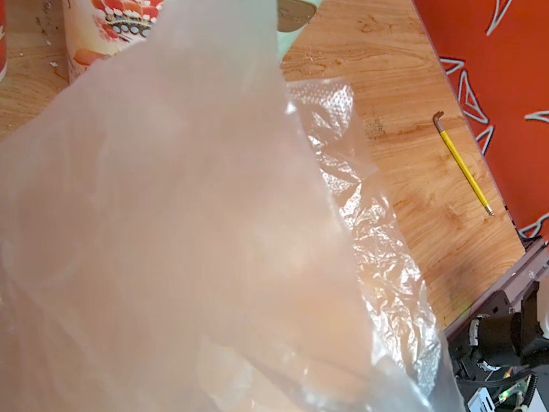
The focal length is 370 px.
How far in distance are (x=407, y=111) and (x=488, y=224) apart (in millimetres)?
226

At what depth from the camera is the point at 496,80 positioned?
638mm

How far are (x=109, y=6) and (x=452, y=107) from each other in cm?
58.2

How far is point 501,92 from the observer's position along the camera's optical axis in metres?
0.637

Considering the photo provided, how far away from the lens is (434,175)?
1.793 feet

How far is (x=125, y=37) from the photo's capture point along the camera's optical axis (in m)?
0.257

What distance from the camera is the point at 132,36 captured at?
25.7 centimetres

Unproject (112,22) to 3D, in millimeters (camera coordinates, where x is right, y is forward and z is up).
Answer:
(-94, 249, 102)

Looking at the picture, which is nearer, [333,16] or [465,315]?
[465,315]

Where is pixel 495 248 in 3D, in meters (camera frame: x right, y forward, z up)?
(0.371, 0.563, -0.067)

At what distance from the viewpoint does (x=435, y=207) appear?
0.523 m

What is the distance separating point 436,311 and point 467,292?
0.078m

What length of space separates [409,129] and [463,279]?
228 millimetres

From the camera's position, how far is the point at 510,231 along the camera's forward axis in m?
0.602

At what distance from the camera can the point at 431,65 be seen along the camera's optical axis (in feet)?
2.127

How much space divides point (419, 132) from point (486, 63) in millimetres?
228

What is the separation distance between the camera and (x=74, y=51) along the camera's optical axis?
293 millimetres

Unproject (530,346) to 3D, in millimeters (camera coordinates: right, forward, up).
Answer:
(286, 364, -147)

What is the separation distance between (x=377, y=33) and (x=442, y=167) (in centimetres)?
22.6
